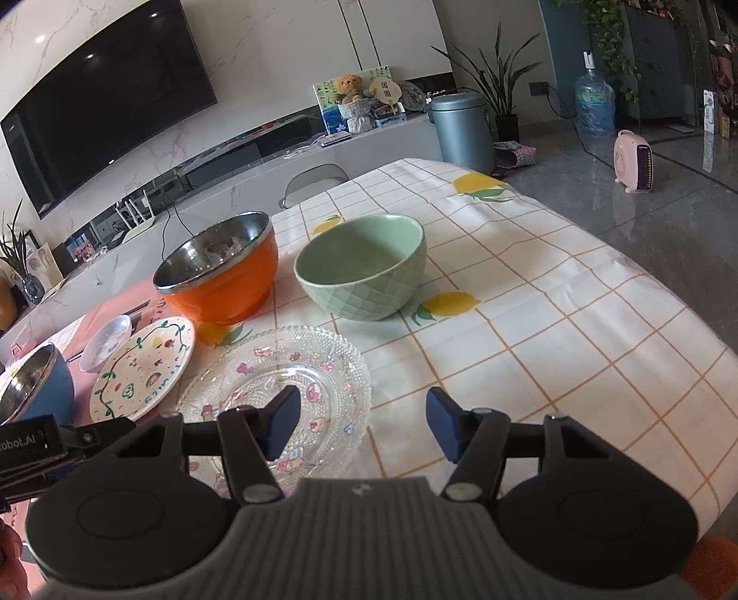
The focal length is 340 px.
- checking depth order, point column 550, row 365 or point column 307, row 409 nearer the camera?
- Point column 550, row 365.
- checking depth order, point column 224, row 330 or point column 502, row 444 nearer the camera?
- Point column 502, row 444.
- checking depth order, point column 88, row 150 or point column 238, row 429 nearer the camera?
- Point column 238, row 429.
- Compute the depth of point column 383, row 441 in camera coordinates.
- About 17.3 centimeters.
